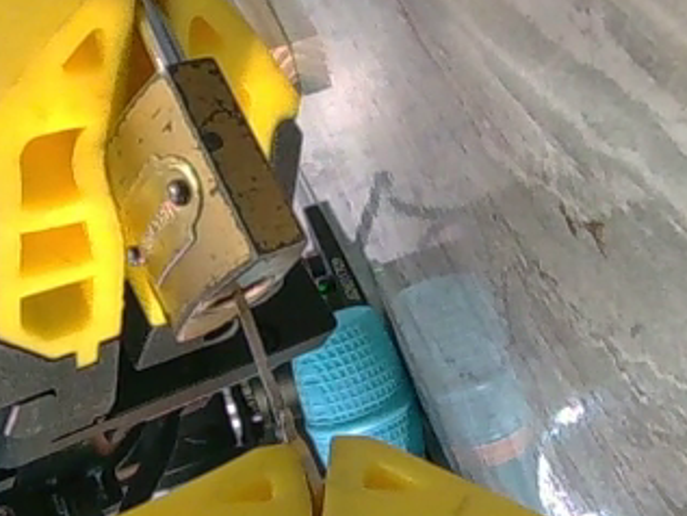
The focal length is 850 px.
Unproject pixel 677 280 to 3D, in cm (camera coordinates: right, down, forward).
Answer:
(3.2, 0.2, 8.4)

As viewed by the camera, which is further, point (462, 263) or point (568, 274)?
point (462, 263)

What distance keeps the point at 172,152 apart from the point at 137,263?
0.81 inches

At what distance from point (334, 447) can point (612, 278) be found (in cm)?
3.8

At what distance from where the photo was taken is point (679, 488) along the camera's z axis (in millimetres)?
103

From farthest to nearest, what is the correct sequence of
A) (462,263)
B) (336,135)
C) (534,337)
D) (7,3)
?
(336,135) > (462,263) > (534,337) > (7,3)

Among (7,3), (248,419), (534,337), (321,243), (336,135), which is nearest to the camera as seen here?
(7,3)

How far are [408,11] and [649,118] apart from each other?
0.258 feet

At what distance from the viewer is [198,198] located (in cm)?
9.9

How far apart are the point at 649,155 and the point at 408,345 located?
237 mm

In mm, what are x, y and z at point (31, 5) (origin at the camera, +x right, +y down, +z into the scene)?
(-38, -30, 98)

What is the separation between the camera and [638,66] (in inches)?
2.97

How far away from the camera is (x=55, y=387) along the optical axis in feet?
0.429

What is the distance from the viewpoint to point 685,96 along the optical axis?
0.229 ft

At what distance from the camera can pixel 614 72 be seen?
8.1 cm

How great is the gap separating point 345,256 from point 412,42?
0.935ft

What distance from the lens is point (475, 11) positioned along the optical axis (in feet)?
0.370

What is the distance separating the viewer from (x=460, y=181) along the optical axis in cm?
15.3

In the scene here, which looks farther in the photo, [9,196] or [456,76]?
[456,76]

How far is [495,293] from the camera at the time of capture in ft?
0.515

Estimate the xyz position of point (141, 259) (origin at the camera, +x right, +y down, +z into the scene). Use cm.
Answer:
(-2.7, 0.0, 11.3)

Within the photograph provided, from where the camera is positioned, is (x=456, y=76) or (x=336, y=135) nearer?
(x=456, y=76)
